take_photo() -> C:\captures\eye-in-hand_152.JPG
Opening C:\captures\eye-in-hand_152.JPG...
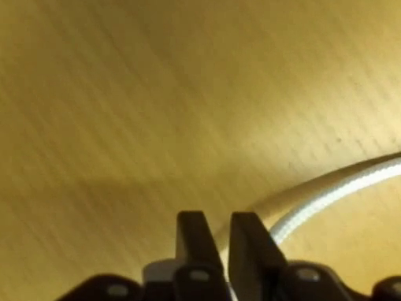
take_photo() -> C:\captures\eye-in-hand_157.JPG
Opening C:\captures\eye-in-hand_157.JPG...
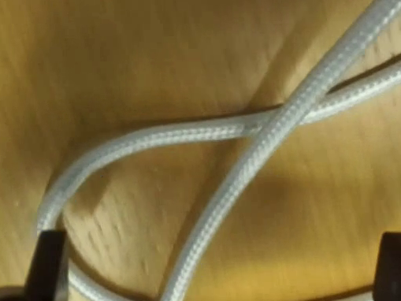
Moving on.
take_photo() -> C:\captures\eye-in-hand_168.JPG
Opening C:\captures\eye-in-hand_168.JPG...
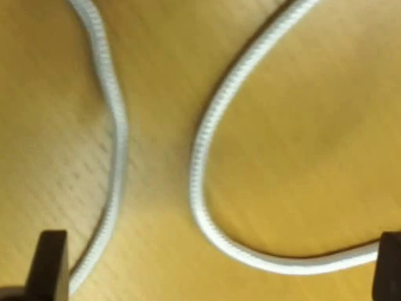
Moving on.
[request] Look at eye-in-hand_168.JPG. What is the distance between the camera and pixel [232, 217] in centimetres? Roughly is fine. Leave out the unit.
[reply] 24
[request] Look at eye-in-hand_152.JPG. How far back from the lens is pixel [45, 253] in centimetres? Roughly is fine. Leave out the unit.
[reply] 21
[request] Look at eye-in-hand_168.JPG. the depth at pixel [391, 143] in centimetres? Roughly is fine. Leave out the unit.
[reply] 23
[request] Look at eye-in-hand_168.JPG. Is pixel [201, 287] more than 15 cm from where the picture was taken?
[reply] Yes
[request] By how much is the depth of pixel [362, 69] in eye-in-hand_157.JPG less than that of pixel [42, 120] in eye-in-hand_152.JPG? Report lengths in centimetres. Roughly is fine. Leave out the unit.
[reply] 3
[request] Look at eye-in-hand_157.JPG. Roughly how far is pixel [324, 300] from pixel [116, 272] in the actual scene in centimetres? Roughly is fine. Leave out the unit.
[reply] 7
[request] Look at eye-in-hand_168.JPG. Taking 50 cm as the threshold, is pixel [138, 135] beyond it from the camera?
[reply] No
